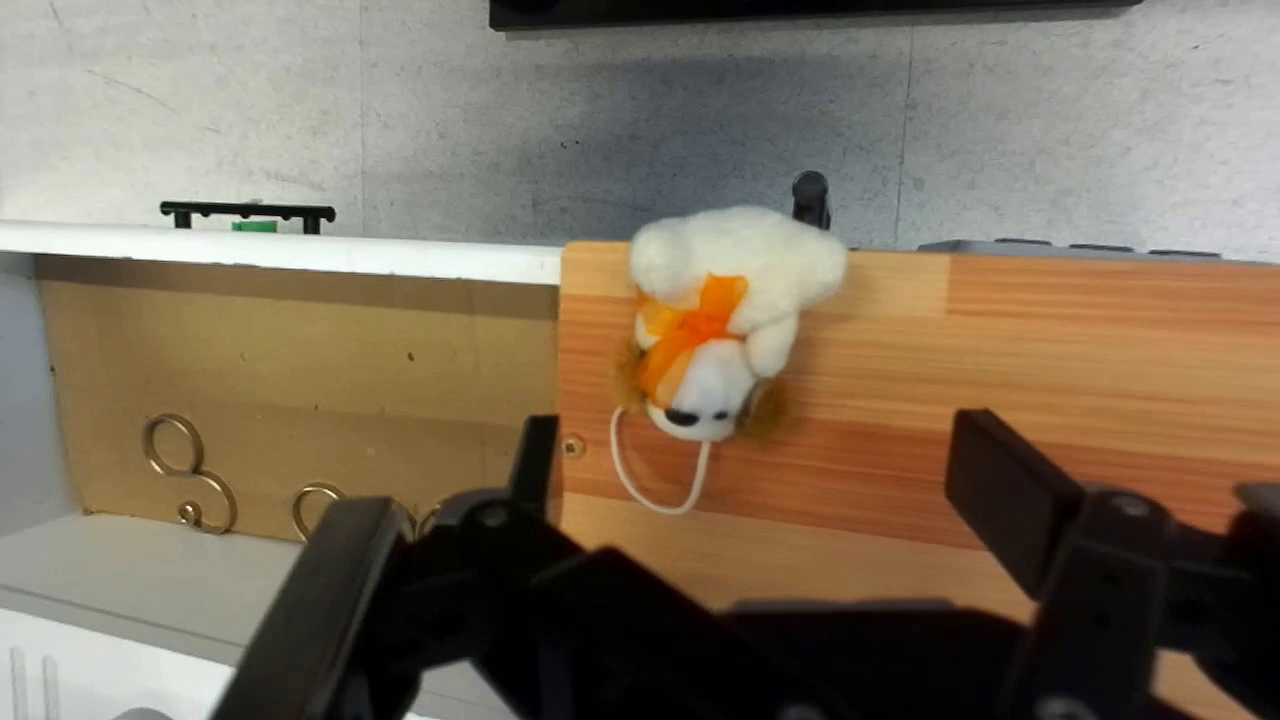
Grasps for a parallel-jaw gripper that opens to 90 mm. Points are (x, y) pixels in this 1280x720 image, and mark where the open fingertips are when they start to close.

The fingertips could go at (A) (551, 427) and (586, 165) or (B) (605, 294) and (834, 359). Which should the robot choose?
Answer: B

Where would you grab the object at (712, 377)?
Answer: [[603, 287], [831, 360]]

